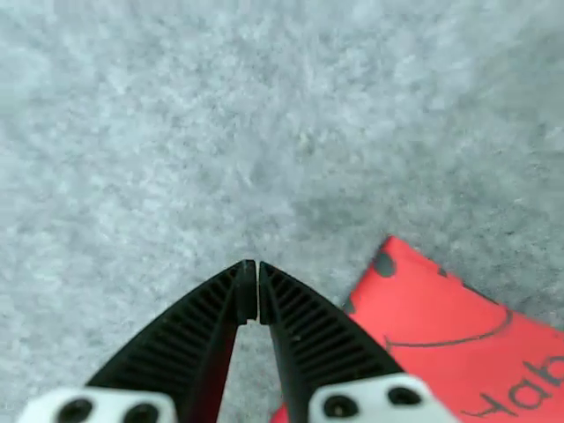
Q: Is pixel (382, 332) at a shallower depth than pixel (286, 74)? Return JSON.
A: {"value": false}
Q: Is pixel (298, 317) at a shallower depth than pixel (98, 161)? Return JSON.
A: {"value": true}
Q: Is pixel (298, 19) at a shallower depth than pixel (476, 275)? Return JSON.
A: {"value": true}
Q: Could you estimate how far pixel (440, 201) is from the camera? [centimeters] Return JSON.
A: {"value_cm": 14.8}
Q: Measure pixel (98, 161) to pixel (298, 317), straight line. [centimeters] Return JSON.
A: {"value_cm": 9.1}
